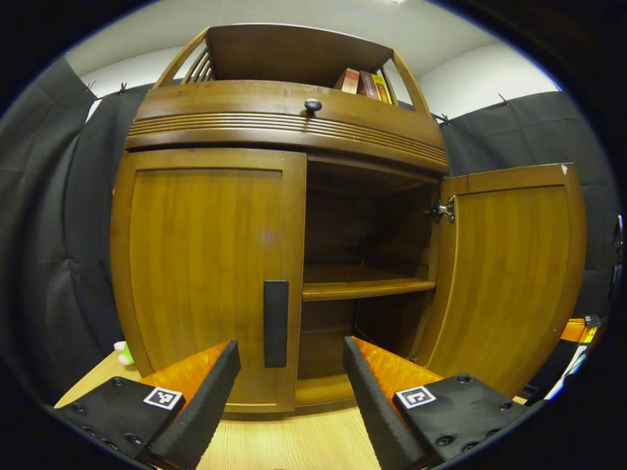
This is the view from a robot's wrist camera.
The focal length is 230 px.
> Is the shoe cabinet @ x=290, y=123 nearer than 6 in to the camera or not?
no
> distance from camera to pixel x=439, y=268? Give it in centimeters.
37.1 cm
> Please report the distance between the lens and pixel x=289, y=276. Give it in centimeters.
30.0 cm
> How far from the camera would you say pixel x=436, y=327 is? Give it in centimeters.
35.0 cm
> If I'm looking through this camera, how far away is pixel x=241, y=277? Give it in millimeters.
281 mm
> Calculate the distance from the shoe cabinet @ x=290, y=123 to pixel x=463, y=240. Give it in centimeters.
35.4 cm
